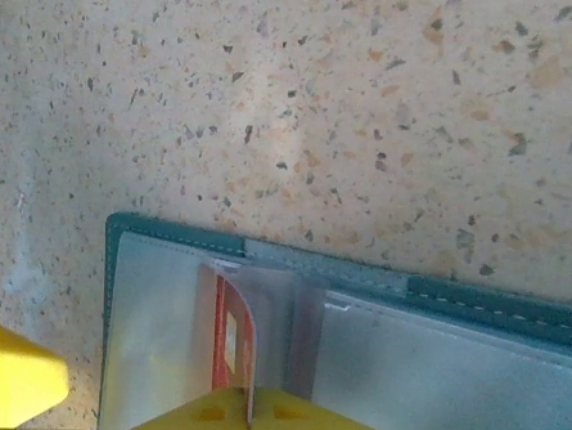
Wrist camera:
the spot at pixel [390, 34] camera distance: 97 millimeters
the card holder at [498, 296] distance from viewpoint: 87 millimeters
straight-line distance the red credit card at [230, 344] to the spot at pixel [250, 12]: 78 millimeters
